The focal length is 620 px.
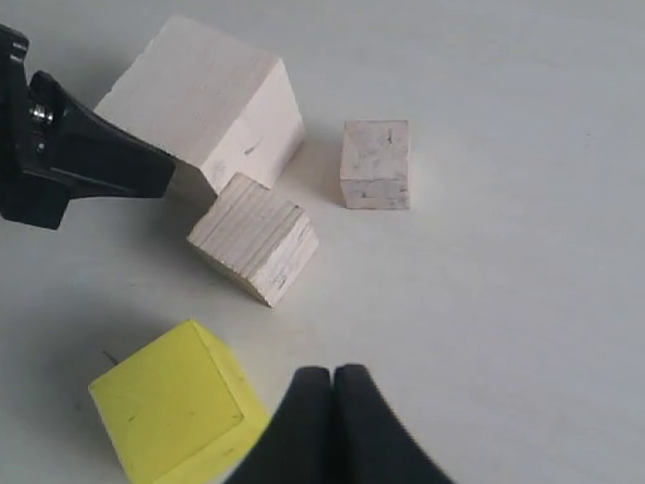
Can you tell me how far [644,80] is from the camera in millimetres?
389

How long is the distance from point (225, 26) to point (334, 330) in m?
0.250

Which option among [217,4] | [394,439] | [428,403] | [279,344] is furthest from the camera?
[217,4]

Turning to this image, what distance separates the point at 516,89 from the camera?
40.2 cm

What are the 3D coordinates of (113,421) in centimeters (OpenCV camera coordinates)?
(-10.1, 8.7, 30.1)

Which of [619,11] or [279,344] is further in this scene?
[619,11]

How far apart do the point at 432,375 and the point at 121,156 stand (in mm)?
198

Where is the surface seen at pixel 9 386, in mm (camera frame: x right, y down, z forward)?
(-193, 89, 385)

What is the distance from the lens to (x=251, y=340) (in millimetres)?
368

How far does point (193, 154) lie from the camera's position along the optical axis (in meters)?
0.327

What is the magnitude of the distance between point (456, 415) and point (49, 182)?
231 millimetres

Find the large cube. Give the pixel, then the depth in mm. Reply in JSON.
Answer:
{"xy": [207, 107], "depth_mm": 338}

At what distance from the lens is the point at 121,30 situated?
0.481 meters

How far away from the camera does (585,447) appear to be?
1.031 feet

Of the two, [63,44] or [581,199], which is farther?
[63,44]

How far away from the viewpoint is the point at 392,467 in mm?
81

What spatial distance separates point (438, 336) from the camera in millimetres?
348

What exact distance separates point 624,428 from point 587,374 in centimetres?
3.0
